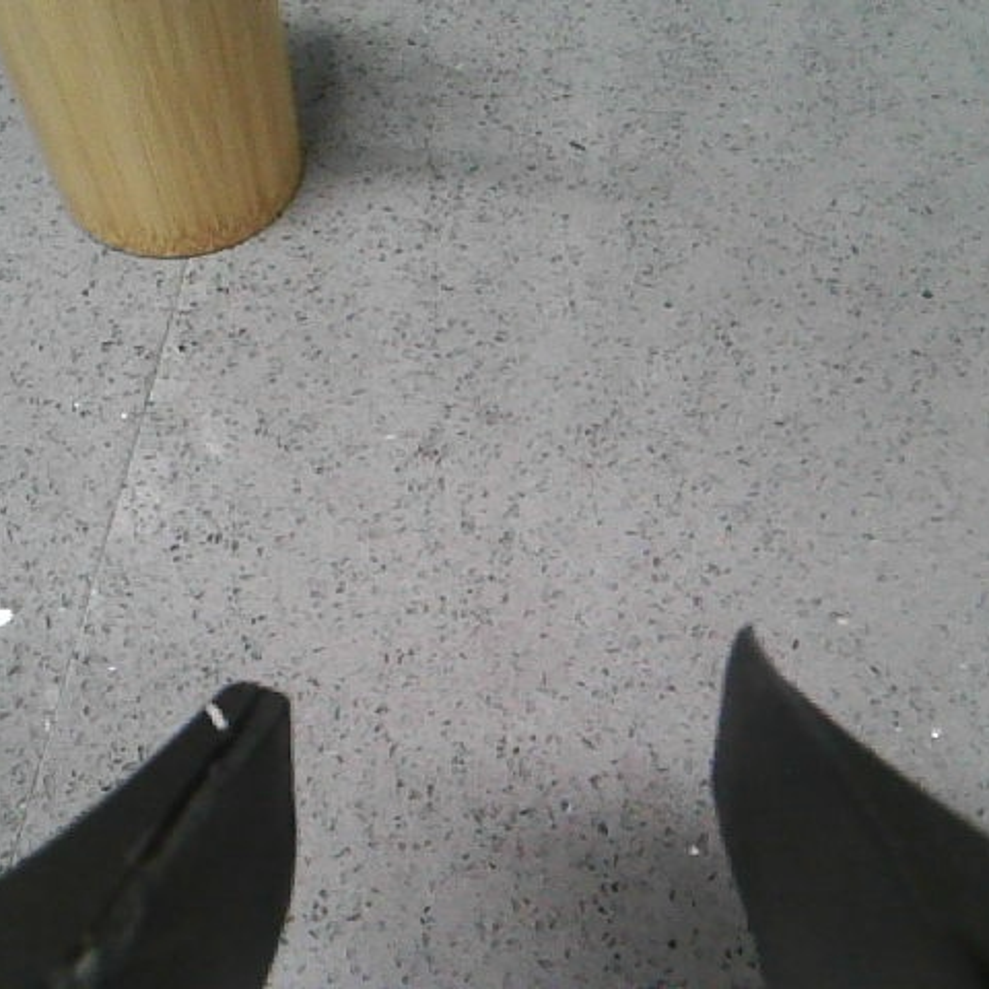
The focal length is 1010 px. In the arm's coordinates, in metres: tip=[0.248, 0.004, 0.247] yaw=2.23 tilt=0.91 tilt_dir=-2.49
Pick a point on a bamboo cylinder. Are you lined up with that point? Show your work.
Bamboo cylinder: pixel (159, 101)
Where the gripper would land if lowered vertically: (504, 926)
Gap right in the image ≈ -0.088 m
Gap up in the image ≈ 0.196 m
Image right, in the arm's axes = (cos(yaw), sin(yaw)) = (cos(2.23), sin(2.23)) = (-0.612, 0.790)
Image up, in the arm's axes = (-sin(yaw), cos(yaw)) = (-0.790, -0.612)
Move = gap right * image right + gap up * image up = -0.088 * (-0.612, 0.790) + 0.196 * (-0.790, -0.612) = (-0.101, -0.189) m
New position = tip + move = (0.248, 0.004) + (-0.101, -0.189) = (0.147, -0.185) m
Length of the move = sqrt((-0.101)^2 + (-0.189)^2) = 0.214 m
Lined up (within 0.02 m)? 0.214 >= 0.02, so no
